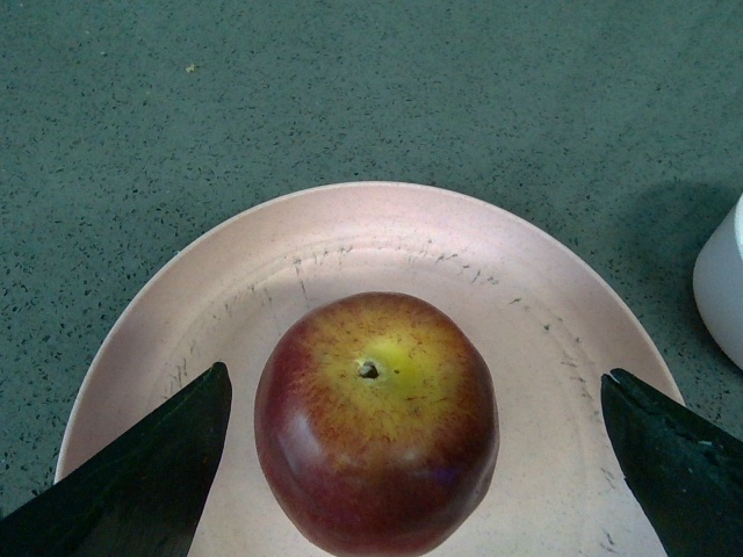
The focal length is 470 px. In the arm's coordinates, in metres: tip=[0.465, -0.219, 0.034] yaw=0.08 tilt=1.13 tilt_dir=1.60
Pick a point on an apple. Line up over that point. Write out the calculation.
Apple: pixel (377, 412)
Spot straight below the gripper: (397, 408)
Error right in the image ≈ -0.005 m
Error up in the image ≈ -0.002 m
Image right, in the arm's axes = (cos(yaw), sin(yaw)) = (cos(0.08), sin(0.08)) = (0.997, 0.080)
Image up, in the arm's axes = (-sin(yaw), cos(yaw)) = (-0.080, 0.997)
Move = error right × image right + error up × image up = -0.005 × (0.997, 0.080) + (-0.002) × (-0.080, 0.997) = (-0.005, -0.002) m
Target = tip + move = (0.465, -0.219) + (-0.005, -0.002) = (0.460, -0.221) m
Length of the move = √((-0.005)² + (-0.002)²) = 0.005 m
Lined up already (within 0.02 m)? 0.005 < 0.02, so yes
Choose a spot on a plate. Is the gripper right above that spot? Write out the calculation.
Plate: pixel (550, 327)
Spot straight below the gripper: (397, 408)
Error right in the image ≈ 0.082 m
Error up in the image ≈ 0.063 m
Image right, in the arm's axes = (cos(yaw), sin(yaw)) = (cos(0.08), sin(0.08)) = (0.997, 0.080)
Image up, in the arm's axes = (-sin(yaw), cos(yaw)) = (-0.080, 0.997)
Move = error right × image right + error up × image up = 0.082 × (0.997, 0.080) + 0.063 × (-0.080, 0.997) = (0.077, 0.069) m
Target = tip + move = (0.465, -0.219) + (0.077, 0.069) = (0.542, -0.150) m
Length of the move = √(0.077² + 0.069²) = 0.103 m
Lined up (within 0.02 m)? 0.103 ≥ 0.02, so no
